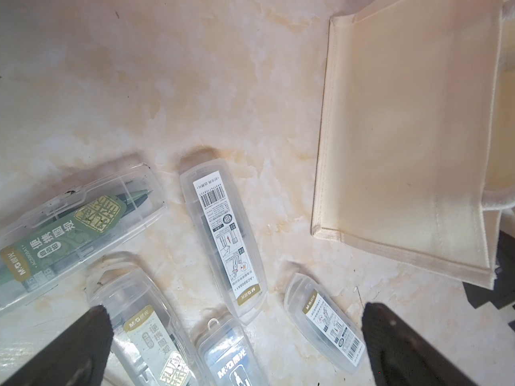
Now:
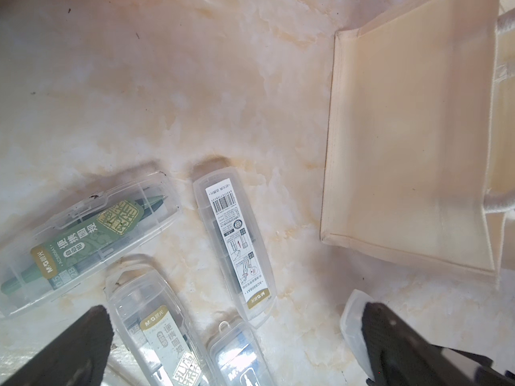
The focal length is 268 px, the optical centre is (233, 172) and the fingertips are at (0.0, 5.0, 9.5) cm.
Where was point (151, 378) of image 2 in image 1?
[136, 379]
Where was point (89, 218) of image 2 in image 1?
[65, 216]
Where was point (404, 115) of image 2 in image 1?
[400, 106]
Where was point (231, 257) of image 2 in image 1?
[221, 253]
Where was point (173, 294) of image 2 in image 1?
[159, 293]
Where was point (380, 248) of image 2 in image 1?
[373, 243]
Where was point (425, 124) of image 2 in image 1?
[422, 116]
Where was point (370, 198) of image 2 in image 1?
[363, 191]
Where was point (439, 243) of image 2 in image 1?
[434, 240]
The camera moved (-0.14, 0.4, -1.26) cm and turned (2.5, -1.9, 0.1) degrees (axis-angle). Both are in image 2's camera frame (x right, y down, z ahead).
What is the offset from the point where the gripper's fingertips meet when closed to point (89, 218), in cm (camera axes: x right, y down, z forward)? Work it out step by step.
In image 1: (65, 216)
Lens distortion: small
Without the rotation = (65, 216) rotated by (-2.5, 1.9, -0.1) degrees = (76, 227)
Disparity in x = 76 − 89 = -13 px
Pixels from centre = 76 − 233 = -157 px
Depth = (focal length × move right − pixels from centre × move ahead) ÷ disparity = (268 × (-0.14) − (-157) × (-1.26)) ÷ (-13) = (-37.52 − 197.82) ÷ (-13) = -235.34 ÷ (-13) = 18.1 cm
Right of the camera = (x − centre x) × depth ÷ focal length = (89 − 233) × 18.1 ÷ 268 = -9.7 cm
Down from the camera = (y − centre y) × depth ÷ focal length = (218 − 172) × 18.1 ÷ 268 = 3.1 cm
From the fingertips = (right, down, depth) − fingertips = (-9.7, 3.1, 18.1) − (0.0, 5.0, 9.5) = (-9.7, -1.9, 8.6) cm
Between the fingers? no
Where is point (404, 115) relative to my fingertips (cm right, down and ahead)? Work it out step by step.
In image 1: (400, 106)
Lens distortion: small
Without the rotation = (400, 106) rotated by (-2.5, 1.9, -0.1) degrees = (411, 117)
Disparity in x = 411 − 404 = 7 px, too small to triangulate
Estimated depth ≈ 25.4 cm
Right of the camera ≈ 16.2 cm
Down from the camera ≈ -5.1 cm
From the fingertips = (right, down, depth) − fingertips = (16.2, -5.1, 25.4) − (0.0, 5.0, 9.5) = (16.2, -10.1, 15.9) cm
Between the fingers? no
